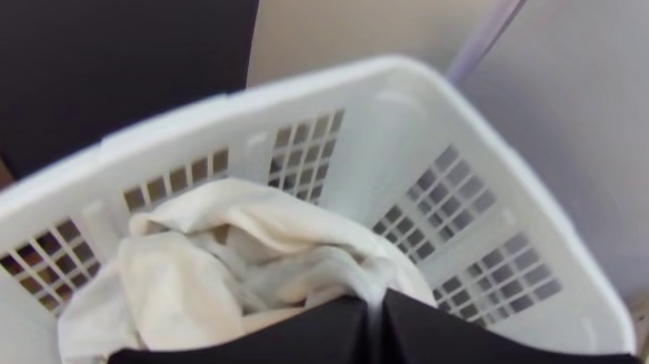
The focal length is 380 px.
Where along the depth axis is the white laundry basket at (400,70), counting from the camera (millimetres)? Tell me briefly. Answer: About 386 mm from the camera.
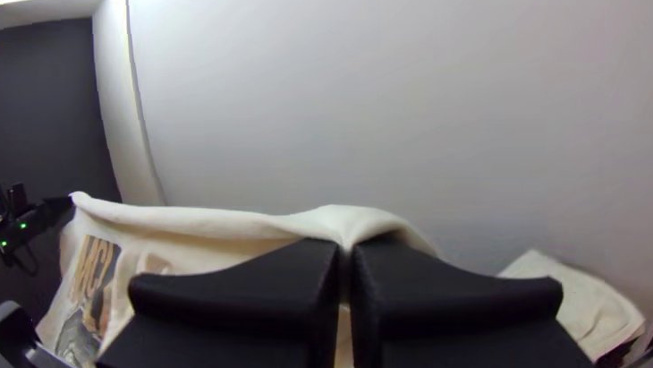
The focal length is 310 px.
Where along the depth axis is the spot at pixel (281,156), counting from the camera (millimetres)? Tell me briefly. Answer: About 832 mm from the camera.
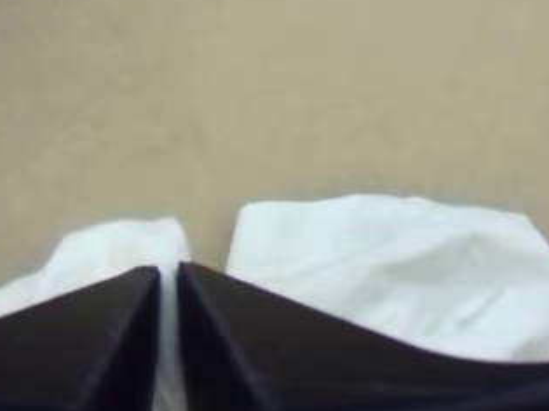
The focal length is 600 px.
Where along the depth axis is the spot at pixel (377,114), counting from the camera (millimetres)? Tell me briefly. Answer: About 281 mm from the camera.
